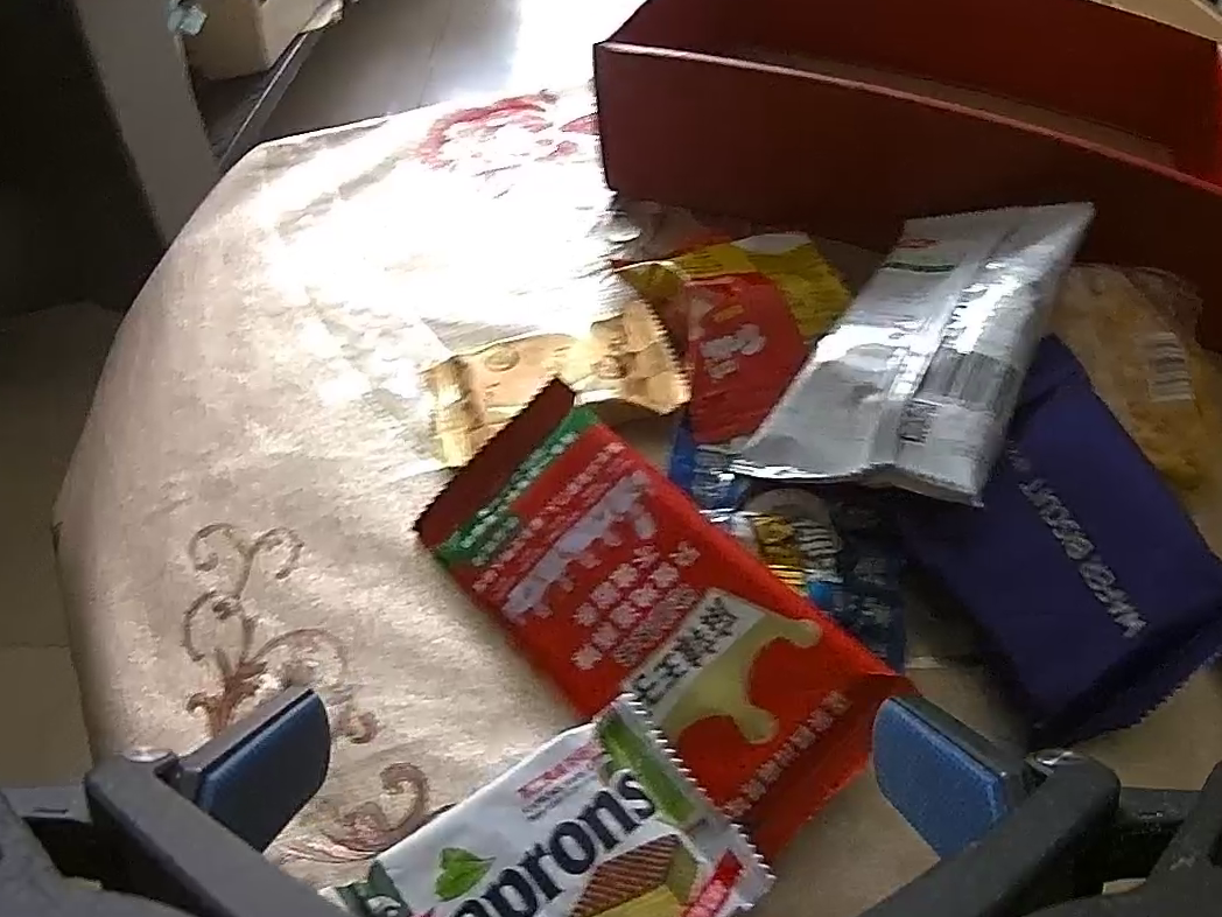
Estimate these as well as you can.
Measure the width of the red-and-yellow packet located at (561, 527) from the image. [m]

0.055 m

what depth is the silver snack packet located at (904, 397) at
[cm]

20.8 cm

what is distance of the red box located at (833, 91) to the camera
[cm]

26.2 cm

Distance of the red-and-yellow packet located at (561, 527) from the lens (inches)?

8.6 in

